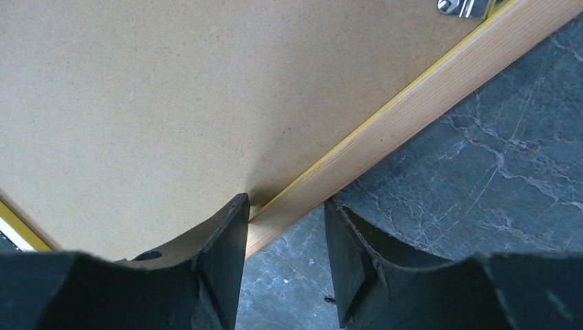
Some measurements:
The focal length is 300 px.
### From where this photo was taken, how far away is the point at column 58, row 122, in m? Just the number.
0.178

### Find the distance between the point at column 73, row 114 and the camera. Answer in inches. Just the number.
6.8

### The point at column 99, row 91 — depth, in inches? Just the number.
6.3

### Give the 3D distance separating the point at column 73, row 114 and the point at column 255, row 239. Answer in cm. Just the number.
12.9

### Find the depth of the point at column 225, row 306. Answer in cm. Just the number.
8.9

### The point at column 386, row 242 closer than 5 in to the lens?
yes

